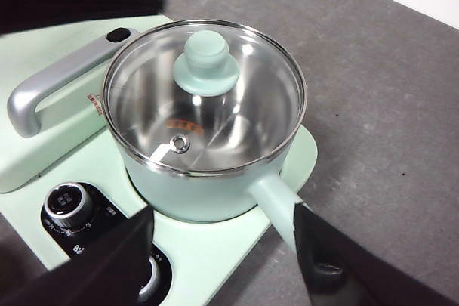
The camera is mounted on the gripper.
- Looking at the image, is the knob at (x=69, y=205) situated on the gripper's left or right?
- Left.
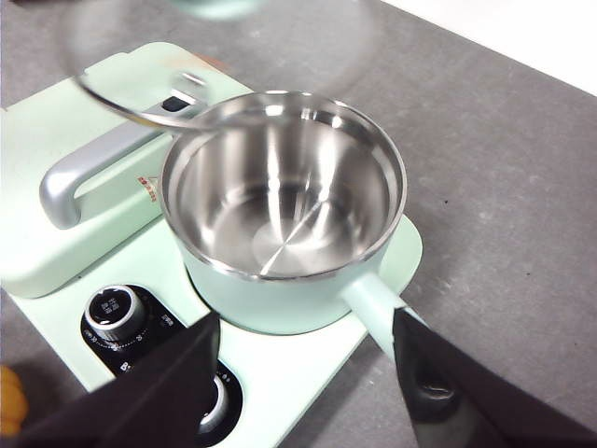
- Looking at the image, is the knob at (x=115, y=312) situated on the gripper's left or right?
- Left.
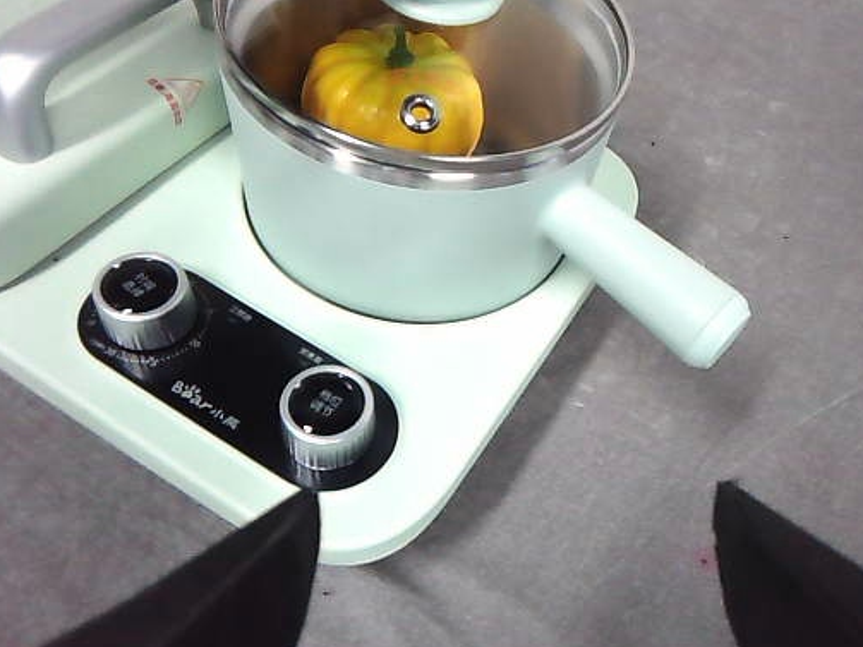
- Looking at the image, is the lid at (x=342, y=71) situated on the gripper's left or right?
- Left.
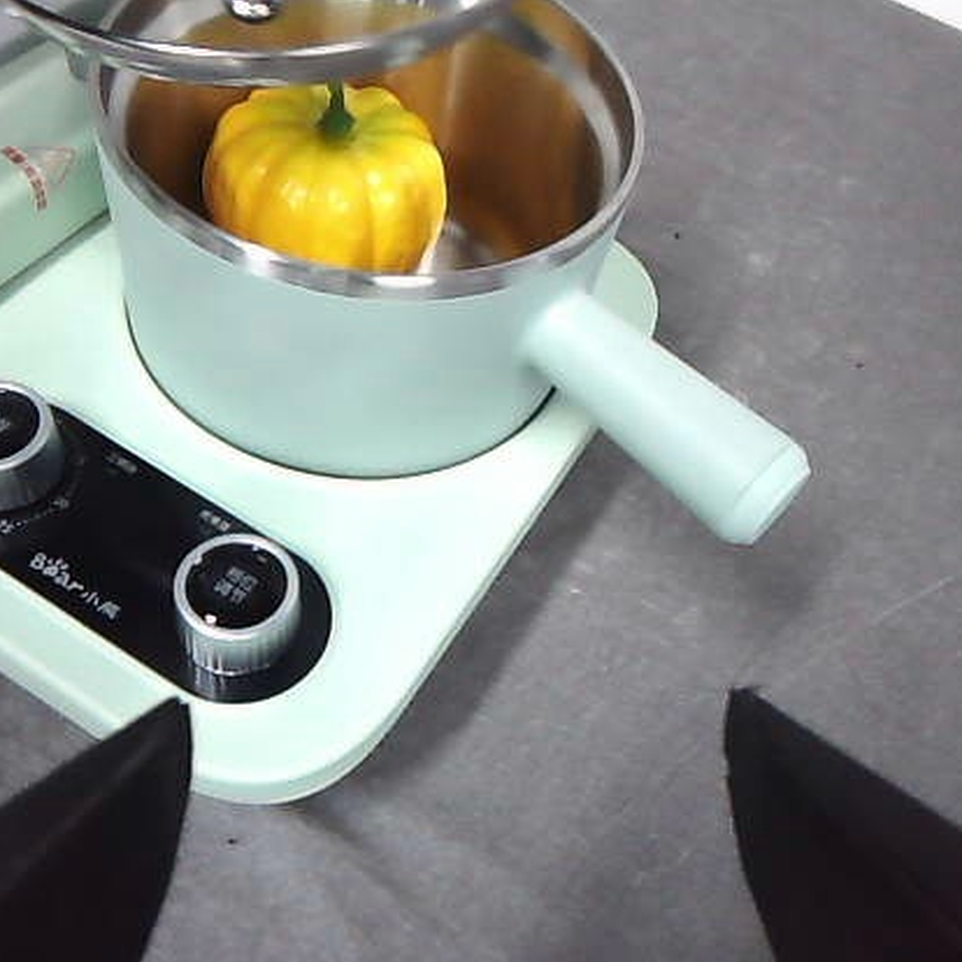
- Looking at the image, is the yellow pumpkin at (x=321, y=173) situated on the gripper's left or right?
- Left.
